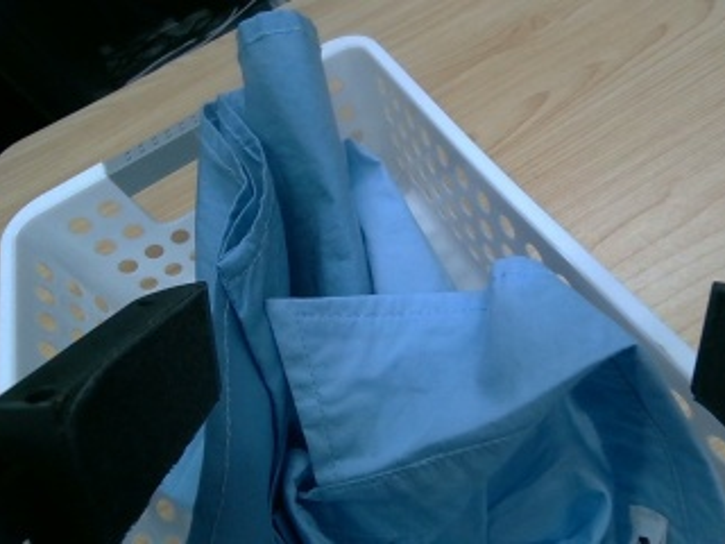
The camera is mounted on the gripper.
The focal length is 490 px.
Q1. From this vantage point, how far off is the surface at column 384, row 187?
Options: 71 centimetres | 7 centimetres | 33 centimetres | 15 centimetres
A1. 15 centimetres

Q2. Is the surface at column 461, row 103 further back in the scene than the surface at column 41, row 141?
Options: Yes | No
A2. No

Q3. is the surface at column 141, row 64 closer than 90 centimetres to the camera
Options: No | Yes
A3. No

